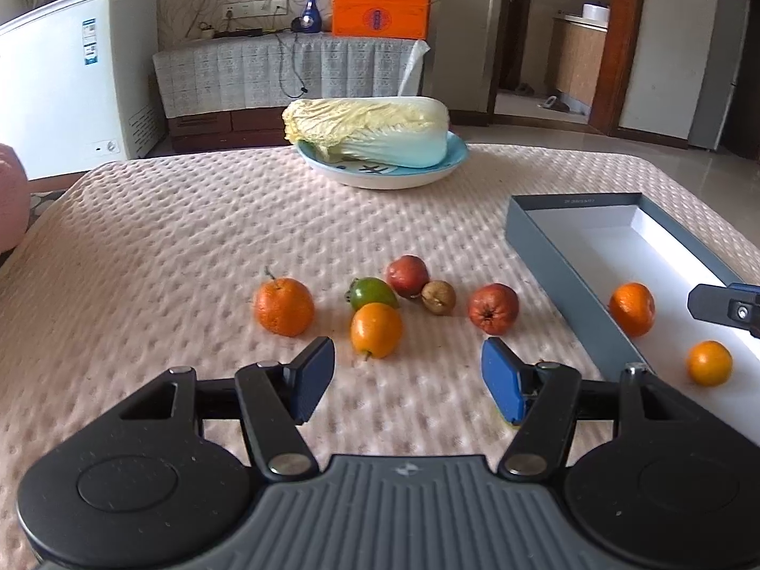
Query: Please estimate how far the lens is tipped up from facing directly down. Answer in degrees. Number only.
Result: 49
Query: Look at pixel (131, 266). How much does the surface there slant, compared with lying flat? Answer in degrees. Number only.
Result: 0
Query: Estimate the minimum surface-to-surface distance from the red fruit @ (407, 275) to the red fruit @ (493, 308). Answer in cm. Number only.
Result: 3.3
